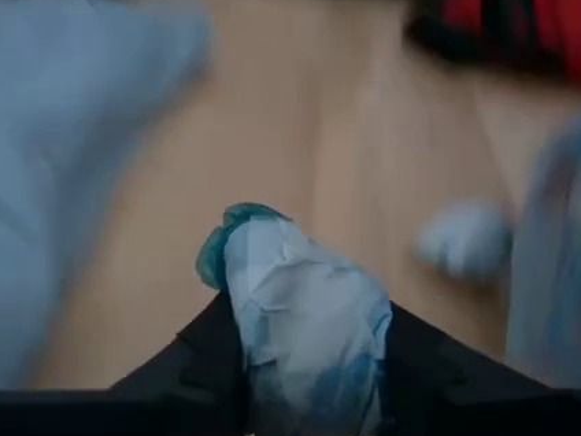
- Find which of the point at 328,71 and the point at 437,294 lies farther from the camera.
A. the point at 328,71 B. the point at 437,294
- A. the point at 328,71
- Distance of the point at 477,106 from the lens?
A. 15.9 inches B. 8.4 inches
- A. 15.9 inches
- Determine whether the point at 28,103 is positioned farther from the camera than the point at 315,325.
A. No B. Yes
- B. Yes
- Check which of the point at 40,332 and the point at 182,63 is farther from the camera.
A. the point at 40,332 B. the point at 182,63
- B. the point at 182,63
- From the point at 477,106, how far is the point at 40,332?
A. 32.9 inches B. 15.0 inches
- B. 15.0 inches
